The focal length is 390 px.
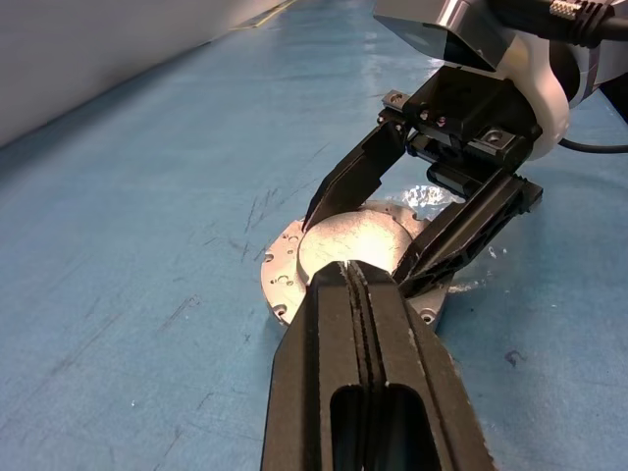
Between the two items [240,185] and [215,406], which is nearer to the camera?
[215,406]

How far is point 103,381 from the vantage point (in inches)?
7.87

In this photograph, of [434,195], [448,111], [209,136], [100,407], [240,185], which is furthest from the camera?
[209,136]

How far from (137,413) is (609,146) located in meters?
0.357

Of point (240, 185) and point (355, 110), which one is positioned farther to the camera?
point (355, 110)

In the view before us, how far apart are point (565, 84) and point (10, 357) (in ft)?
1.071

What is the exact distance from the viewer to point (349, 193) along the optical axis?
0.203 meters

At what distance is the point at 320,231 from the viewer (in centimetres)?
19.3

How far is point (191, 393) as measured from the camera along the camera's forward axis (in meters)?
0.187

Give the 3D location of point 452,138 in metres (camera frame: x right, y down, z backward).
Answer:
(0.060, -0.045, -0.167)

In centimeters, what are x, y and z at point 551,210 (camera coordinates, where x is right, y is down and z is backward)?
(15.4, -2.1, -24.8)

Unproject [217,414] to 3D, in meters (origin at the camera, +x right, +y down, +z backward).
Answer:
(-0.045, 0.079, -0.177)

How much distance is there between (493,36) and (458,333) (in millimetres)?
131

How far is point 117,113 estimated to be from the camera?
498 mm

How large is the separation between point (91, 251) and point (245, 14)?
698 mm

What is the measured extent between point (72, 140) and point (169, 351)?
0.370 metres

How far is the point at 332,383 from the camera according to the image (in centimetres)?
6.2

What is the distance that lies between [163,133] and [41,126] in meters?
0.214

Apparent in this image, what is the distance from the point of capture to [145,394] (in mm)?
190

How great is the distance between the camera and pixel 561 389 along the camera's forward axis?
0.162 metres

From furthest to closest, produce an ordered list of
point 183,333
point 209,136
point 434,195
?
point 209,136
point 434,195
point 183,333

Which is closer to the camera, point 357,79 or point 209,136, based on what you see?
point 209,136

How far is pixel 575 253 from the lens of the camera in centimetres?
21.7
